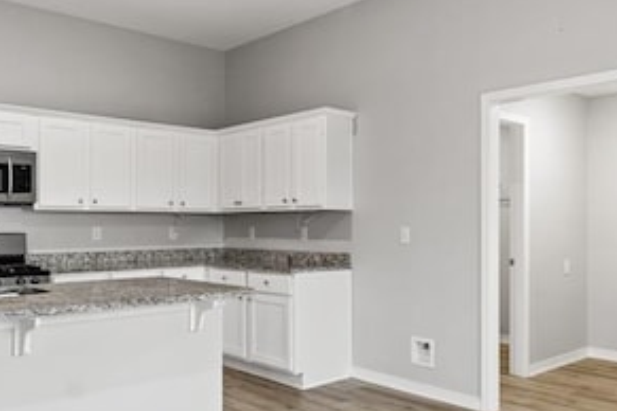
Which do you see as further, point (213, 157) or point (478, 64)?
point (213, 157)

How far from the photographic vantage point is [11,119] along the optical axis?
4859 millimetres

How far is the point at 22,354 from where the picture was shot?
9.44 ft

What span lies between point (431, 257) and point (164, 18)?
3.12 meters

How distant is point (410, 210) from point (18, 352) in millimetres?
2906

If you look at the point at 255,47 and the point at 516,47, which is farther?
the point at 255,47

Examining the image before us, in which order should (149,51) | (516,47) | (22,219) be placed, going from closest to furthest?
1. (516,47)
2. (22,219)
3. (149,51)

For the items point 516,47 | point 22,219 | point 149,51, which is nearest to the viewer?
point 516,47

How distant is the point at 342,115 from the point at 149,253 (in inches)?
89.2

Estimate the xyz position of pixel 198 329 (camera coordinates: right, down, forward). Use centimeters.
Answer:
(-61, 68, 350)

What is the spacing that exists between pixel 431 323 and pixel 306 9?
279 centimetres

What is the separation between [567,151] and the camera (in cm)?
606

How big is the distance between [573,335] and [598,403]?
1.48 meters

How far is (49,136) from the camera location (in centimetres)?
506

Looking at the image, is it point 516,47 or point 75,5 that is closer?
point 516,47

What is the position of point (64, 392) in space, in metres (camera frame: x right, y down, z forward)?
(-1.16, 0.89, 3.01)

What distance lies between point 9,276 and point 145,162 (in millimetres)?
1500

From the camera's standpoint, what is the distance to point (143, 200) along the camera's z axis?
222 inches

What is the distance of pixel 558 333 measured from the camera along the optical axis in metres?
5.81

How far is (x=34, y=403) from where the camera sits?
2.92 meters

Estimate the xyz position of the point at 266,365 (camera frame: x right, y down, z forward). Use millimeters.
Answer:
(-345, 1281, 5132)

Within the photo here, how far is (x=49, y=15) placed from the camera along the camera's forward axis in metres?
5.48

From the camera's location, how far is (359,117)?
5.24 m
